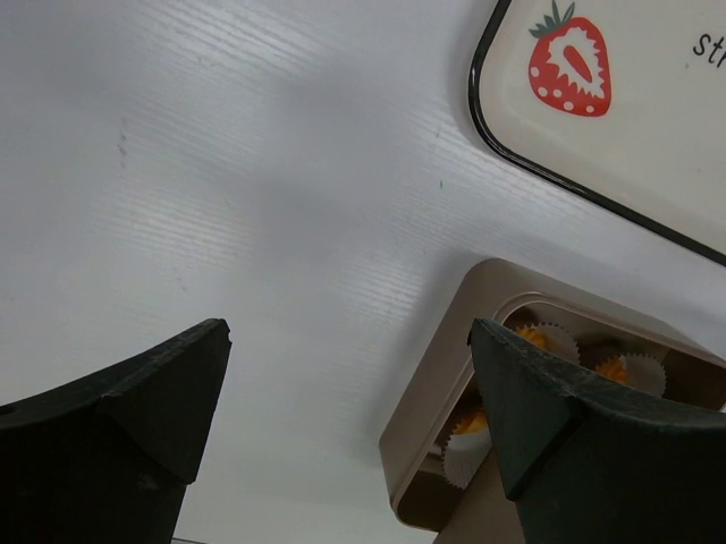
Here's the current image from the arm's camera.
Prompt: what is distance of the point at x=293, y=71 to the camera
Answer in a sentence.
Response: Along the camera's viewing axis, the point at x=293, y=71 is 9.2 in out.

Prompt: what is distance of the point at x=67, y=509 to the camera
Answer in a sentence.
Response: Along the camera's viewing axis, the point at x=67, y=509 is 2.7 in out.

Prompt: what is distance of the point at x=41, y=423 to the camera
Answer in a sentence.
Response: Along the camera's viewing axis, the point at x=41, y=423 is 2.5 in out.

